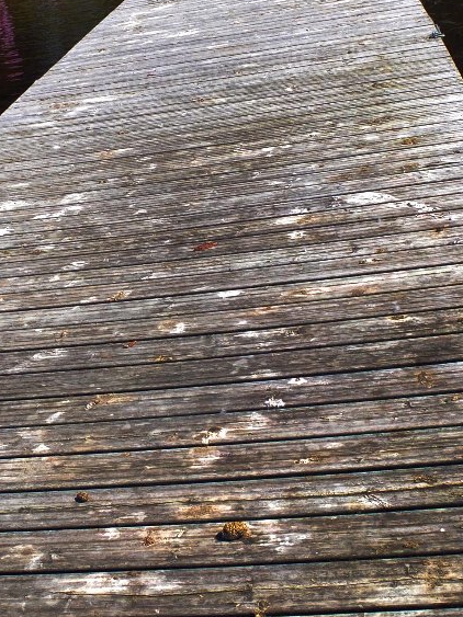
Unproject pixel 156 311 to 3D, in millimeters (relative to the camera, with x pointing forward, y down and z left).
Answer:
(3912, 12, 320)

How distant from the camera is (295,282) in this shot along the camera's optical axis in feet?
12.9

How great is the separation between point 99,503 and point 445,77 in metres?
4.08

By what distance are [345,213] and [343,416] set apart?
64.0 inches

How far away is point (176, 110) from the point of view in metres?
6.54

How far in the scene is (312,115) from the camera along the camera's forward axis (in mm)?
5827

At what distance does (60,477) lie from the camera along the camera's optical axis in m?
3.03

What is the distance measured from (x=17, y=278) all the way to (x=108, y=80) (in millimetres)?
3733

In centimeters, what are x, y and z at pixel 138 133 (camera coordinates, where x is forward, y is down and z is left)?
(628, -121, 64)

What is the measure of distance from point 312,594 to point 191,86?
520 cm

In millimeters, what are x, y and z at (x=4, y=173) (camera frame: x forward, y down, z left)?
(6113, -910, 1530)

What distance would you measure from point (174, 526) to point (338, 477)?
0.50 meters

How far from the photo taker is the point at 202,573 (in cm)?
257

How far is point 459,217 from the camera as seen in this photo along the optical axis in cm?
416

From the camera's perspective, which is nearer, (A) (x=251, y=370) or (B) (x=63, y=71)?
(A) (x=251, y=370)

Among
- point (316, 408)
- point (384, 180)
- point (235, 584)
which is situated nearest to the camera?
point (235, 584)

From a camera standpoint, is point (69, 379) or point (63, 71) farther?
point (63, 71)

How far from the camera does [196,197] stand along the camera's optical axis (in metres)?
4.99

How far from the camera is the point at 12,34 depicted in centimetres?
1454

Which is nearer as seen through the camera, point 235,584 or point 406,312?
point 235,584

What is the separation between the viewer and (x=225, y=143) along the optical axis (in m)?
5.72

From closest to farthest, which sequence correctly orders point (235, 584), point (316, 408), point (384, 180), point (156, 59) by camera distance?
point (235, 584)
point (316, 408)
point (384, 180)
point (156, 59)

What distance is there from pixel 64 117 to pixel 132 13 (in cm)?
380
